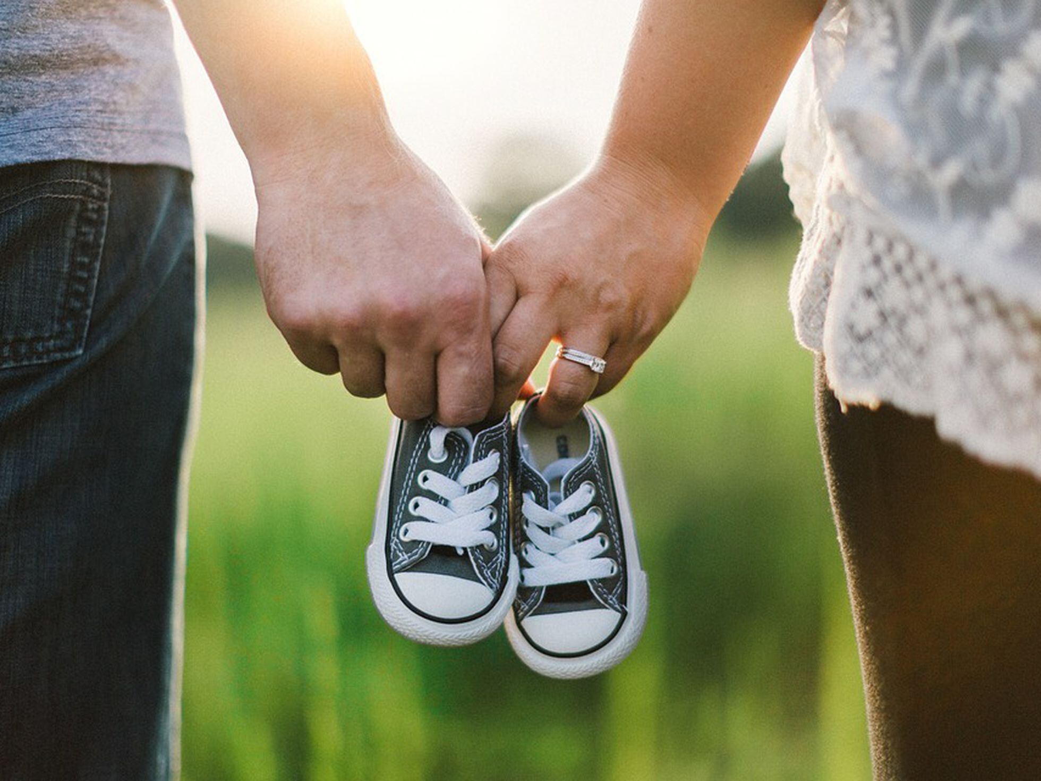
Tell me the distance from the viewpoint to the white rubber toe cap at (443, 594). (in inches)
21.3 inches.
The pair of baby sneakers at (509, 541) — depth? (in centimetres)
57.1 centimetres.
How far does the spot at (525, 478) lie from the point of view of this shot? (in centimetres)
59.9 centimetres.
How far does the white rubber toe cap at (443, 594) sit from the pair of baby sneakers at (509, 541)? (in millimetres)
44 millimetres.
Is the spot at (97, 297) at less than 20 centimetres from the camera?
No.
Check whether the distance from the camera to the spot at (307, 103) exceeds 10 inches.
Yes.
